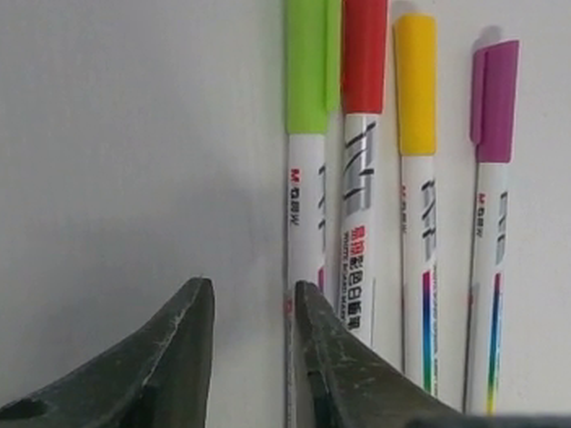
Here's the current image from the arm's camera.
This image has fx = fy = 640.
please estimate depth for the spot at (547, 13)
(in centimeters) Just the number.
24
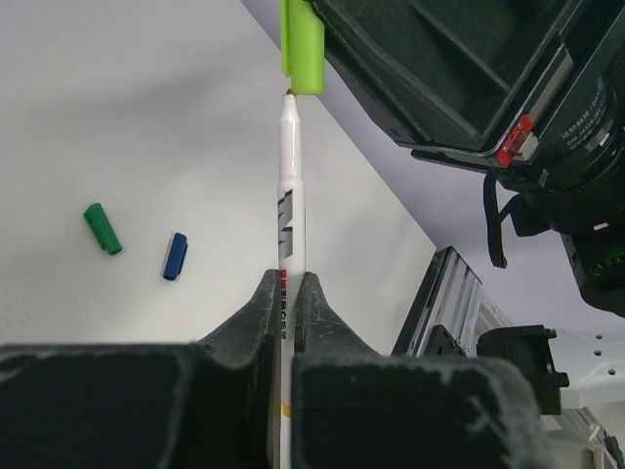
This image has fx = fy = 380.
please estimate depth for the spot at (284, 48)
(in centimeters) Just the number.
13
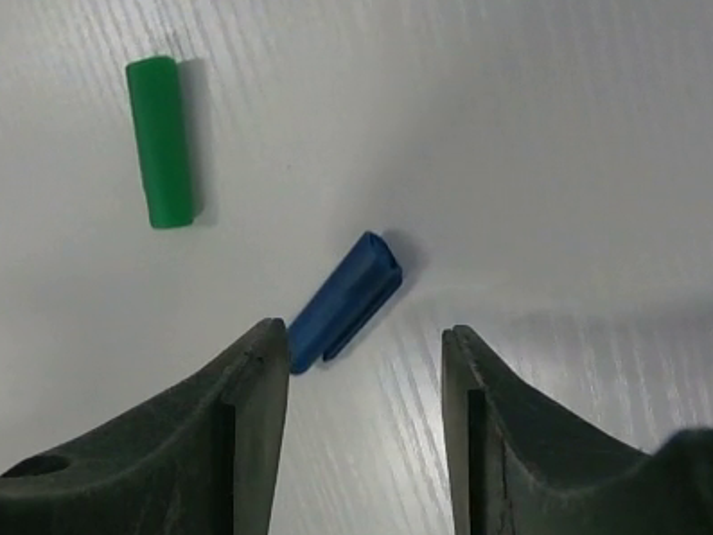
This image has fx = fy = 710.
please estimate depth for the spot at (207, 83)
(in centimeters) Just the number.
17
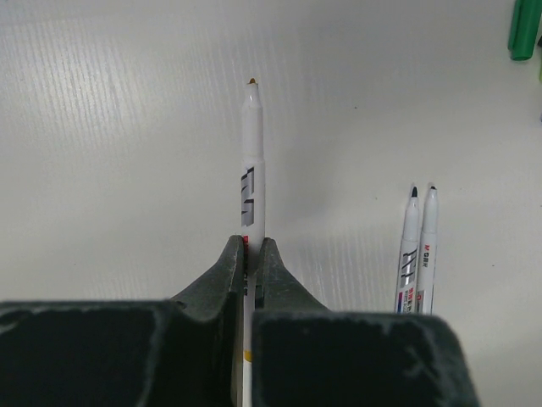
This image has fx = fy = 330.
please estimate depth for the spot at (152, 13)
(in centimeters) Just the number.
19
